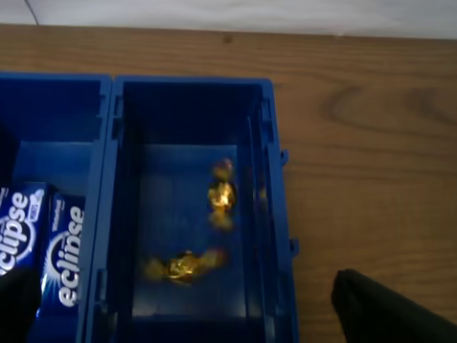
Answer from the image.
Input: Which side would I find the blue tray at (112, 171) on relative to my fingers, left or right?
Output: left
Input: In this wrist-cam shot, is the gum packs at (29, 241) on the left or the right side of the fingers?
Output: left
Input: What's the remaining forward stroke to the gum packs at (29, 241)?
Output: 8.3 cm
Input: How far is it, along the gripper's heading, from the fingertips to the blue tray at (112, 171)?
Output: 7.5 cm
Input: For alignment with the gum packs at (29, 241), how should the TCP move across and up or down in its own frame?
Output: 10.7 cm to the left / 6.2 cm down
